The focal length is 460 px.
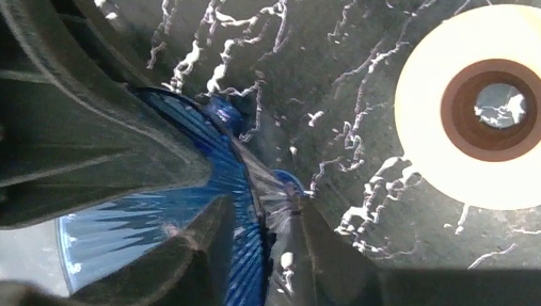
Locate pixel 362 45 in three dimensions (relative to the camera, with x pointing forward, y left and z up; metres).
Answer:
(0.330, -0.066, 0.077)

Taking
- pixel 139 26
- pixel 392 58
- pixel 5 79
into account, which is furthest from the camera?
pixel 139 26

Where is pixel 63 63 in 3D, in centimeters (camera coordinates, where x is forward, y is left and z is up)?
(11.1, 4.9, 2.1)

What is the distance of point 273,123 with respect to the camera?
38.9cm

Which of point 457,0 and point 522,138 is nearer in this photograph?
point 522,138

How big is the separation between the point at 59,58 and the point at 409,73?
22.8 centimetres

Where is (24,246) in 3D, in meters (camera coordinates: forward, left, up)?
(0.691, 0.364, -0.139)

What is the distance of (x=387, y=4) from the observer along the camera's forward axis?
12.37 inches

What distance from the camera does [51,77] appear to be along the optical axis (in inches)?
4.39

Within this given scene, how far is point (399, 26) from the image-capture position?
31.2 centimetres

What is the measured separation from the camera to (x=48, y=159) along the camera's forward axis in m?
0.14

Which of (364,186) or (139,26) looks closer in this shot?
(364,186)

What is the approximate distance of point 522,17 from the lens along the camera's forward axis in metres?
0.25

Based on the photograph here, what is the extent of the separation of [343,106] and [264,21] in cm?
9.6

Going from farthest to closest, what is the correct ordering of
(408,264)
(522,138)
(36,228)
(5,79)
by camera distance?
1. (36,228)
2. (408,264)
3. (522,138)
4. (5,79)

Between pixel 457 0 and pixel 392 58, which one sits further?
pixel 392 58

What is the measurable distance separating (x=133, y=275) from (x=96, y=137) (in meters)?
0.07

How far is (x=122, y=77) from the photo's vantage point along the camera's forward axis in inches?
5.86

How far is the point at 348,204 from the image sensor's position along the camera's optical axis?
1.193ft

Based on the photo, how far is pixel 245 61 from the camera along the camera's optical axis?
0.39 metres

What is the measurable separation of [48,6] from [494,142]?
0.25 metres
